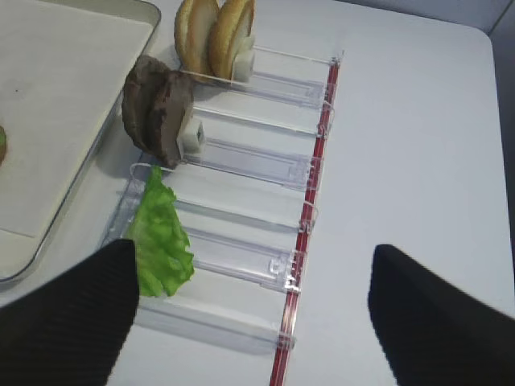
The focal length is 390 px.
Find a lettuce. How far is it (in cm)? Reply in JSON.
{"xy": [163, 256], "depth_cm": 30.7}
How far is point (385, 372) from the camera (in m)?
0.33
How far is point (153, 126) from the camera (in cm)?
34.0
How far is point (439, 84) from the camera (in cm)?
48.8
